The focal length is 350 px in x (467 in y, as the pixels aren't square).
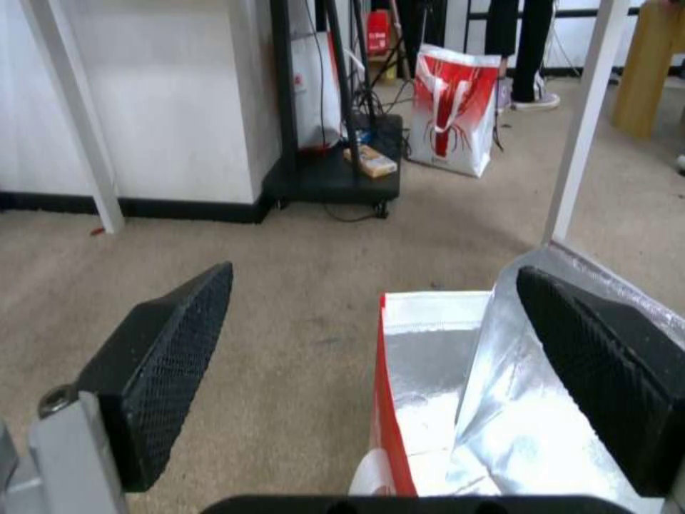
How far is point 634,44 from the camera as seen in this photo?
1.511 m

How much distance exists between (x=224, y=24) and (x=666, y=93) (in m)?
2.563

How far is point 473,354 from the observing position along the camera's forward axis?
0.919ft

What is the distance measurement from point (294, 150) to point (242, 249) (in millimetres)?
279

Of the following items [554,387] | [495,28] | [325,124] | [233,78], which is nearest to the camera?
[554,387]

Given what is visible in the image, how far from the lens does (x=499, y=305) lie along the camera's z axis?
0.270 metres

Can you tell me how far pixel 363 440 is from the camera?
0.518 meters

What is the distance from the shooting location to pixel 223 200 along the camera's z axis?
39.47 inches

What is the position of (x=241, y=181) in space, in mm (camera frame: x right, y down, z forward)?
(-282, -167, 968)

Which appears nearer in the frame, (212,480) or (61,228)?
(212,480)

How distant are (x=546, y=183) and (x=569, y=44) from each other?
5.855ft

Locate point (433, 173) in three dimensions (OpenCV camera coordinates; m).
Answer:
(0.332, -0.240, 1.255)

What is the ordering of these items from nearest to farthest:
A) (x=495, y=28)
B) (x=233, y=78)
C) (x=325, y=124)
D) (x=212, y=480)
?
1. (x=212, y=480)
2. (x=233, y=78)
3. (x=325, y=124)
4. (x=495, y=28)

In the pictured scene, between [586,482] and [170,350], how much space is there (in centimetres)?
39.2

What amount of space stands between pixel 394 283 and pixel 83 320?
680mm

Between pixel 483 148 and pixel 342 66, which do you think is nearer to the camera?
pixel 342 66

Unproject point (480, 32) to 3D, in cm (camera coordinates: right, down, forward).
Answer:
(98.0, -121.6, 241.8)

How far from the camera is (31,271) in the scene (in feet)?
2.857

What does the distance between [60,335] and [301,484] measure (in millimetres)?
585

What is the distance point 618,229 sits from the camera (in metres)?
0.940

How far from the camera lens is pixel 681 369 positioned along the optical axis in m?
0.073

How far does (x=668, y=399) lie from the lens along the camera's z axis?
0.067 meters
